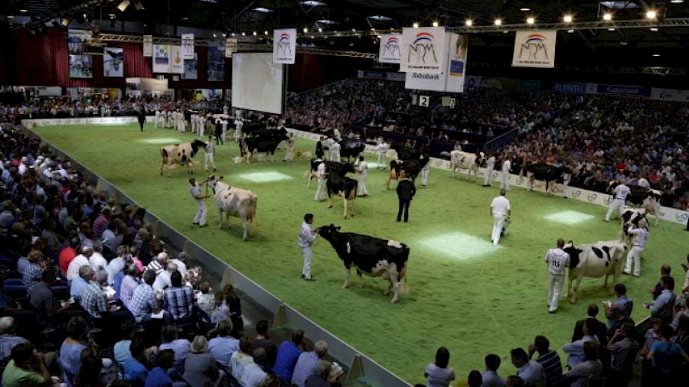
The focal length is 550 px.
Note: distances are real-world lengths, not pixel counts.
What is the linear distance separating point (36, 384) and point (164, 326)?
7.82ft

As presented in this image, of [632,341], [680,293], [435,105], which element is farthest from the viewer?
[435,105]

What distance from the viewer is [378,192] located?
1873cm

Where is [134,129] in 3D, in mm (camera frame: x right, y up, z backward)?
(-11940, 3634, -31435)

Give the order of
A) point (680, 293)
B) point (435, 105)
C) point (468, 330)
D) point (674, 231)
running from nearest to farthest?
point (468, 330) < point (680, 293) < point (674, 231) < point (435, 105)

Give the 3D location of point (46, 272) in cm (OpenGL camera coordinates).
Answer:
(-378, -100, -703)

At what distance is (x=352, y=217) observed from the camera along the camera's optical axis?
602 inches

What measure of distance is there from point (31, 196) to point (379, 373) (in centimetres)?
842

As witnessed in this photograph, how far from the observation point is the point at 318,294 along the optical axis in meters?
10.1

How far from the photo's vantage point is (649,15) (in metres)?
13.8

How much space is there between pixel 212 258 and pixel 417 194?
950 centimetres

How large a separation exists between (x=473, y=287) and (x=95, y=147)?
65.2ft

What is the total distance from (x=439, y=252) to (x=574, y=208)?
7.73 meters

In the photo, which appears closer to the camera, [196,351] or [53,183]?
[196,351]

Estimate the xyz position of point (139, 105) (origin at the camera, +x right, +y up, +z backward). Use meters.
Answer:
(-13.67, 5.90, -36.91)

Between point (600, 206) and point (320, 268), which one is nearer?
point (320, 268)

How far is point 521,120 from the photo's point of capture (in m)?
31.1

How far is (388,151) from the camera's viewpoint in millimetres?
26930

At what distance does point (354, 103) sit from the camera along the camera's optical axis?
4051 centimetres

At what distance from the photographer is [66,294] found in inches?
308

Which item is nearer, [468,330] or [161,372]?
[161,372]

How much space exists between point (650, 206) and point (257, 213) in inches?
456

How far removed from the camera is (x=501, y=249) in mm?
13277
